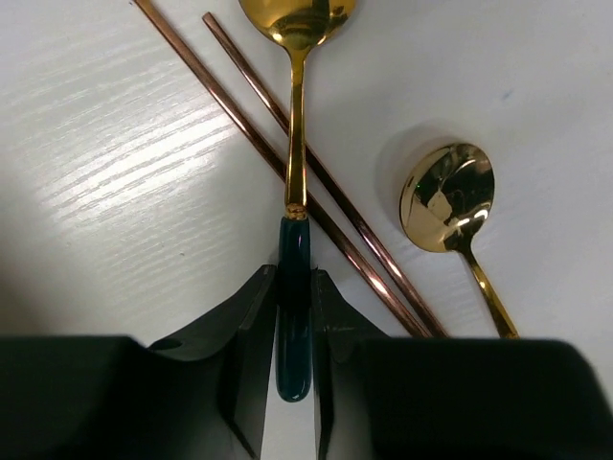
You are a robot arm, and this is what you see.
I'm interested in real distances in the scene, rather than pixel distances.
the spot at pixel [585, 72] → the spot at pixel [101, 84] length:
17.4 cm.
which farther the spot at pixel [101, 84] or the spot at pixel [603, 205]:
The spot at pixel [603, 205].
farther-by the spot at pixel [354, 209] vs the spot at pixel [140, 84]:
2.0 cm.
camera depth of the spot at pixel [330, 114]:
13.5 cm.
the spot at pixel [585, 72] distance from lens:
13.8 cm.
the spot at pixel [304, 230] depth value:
14.0 cm.
